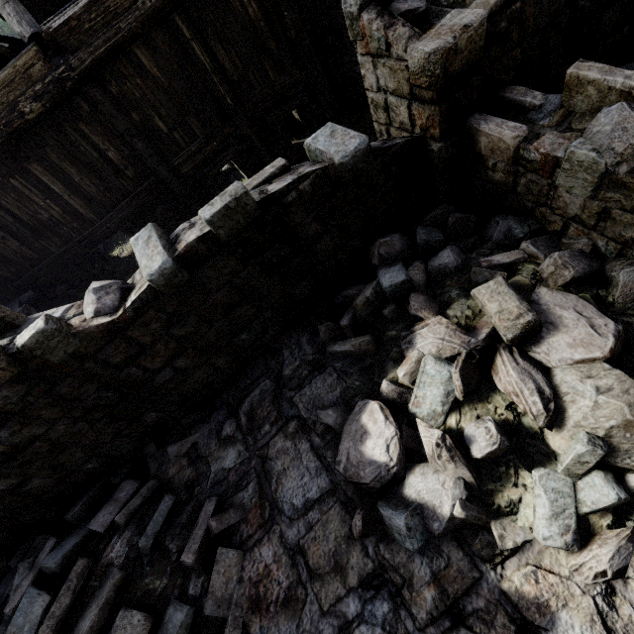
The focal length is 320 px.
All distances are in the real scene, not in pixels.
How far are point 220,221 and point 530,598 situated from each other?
4.42 m

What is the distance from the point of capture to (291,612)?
331cm

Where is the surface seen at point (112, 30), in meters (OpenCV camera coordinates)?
(-4.09, -5.74, 6.34)

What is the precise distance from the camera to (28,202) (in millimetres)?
7195

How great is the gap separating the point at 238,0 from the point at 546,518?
1053cm

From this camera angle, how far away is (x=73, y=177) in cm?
736

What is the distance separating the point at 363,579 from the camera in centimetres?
321

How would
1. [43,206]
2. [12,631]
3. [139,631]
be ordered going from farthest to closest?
[43,206]
[12,631]
[139,631]

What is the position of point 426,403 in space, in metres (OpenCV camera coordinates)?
(1.17, 0.93, 3.39)

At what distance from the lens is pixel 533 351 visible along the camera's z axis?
10.3 feet

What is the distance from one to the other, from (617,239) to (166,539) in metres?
6.02

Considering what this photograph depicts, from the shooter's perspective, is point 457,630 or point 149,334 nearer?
point 457,630

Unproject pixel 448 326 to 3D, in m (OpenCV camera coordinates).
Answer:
(1.35, 0.10, 3.27)

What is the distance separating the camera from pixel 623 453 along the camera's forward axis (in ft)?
8.27

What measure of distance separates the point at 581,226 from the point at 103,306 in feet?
17.2

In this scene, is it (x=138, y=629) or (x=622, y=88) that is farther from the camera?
(x=138, y=629)

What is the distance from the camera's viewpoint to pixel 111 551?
3.90 metres

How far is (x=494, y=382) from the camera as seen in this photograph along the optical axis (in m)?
3.25

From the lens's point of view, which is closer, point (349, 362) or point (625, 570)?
point (625, 570)

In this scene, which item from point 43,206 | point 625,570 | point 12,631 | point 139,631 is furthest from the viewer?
point 43,206

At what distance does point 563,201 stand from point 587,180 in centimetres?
44

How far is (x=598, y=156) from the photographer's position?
2.78 m

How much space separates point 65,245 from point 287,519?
27.7 ft
